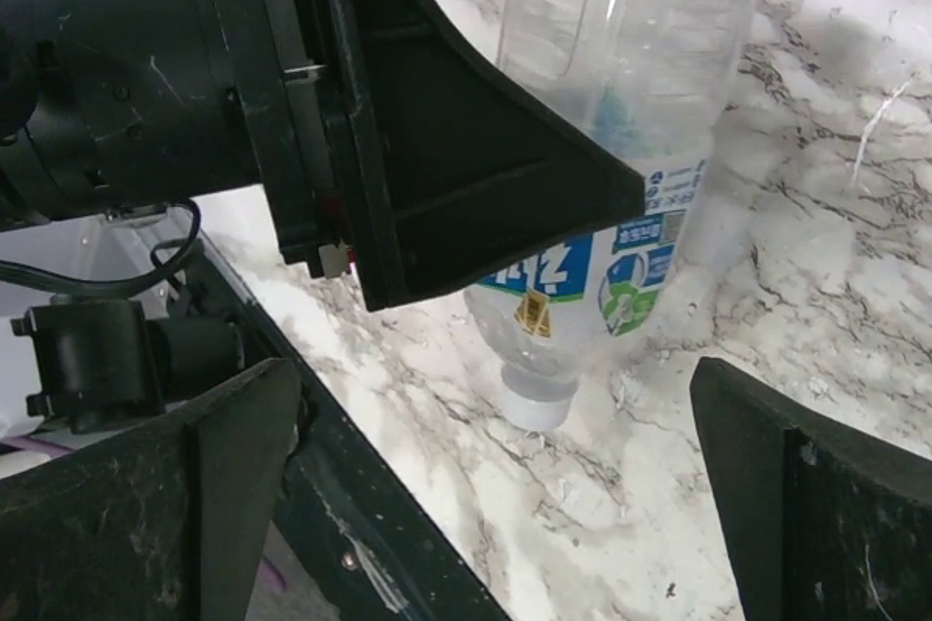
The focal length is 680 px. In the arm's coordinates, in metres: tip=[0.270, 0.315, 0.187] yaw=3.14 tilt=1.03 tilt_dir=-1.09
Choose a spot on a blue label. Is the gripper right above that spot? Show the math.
Blue label: at (551, 273)
Going straight down, the gripper lands at: (750, 322)
Offset right in the image ~ -0.026 m
Offset up in the image ~ 0.021 m
Image right, in the arm's axes = (cos(yaw), sin(yaw)) = (cos(3.14), sin(3.14)) = (-1.000, 0.002)
Image up, in the arm's axes = (-sin(yaw), cos(yaw)) = (-0.002, -1.000)
Move = offset right * image right + offset up * image up = -0.026 * (-1.000, 0.002) + 0.021 * (-0.002, -1.000) = (0.026, -0.021) m
New position = tip + move = (0.270, 0.315) + (0.026, -0.021) = (0.296, 0.294) m
Length of the move = sqrt(0.026**2 + (-0.021)**2) = 0.033 m
Lined up (within 0.02 m)? 0.033 >= 0.02, so no
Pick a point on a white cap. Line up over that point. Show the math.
White cap: at (537, 397)
Going straight down, the gripper lands at: (750, 322)
Offset right in the image ~ -0.059 m
Offset up in the image ~ -0.027 m
Image right, in the arm's axes = (cos(yaw), sin(yaw)) = (cos(3.14), sin(3.14)) = (-1.000, 0.002)
Image up, in the arm's axes = (-sin(yaw), cos(yaw)) = (-0.002, -1.000)
Move = offset right * image right + offset up * image up = -0.059 * (-1.000, 0.002) + (-0.027) * (-0.002, -1.000) = (0.059, 0.027) m
New position = tip + move = (0.270, 0.315) + (0.059, 0.027) = (0.329, 0.342) m
Length of the move = sqrt(0.059**2 + 0.027**2) = 0.065 m
Lined up already (within 0.02 m)? 0.065 >= 0.02, so no
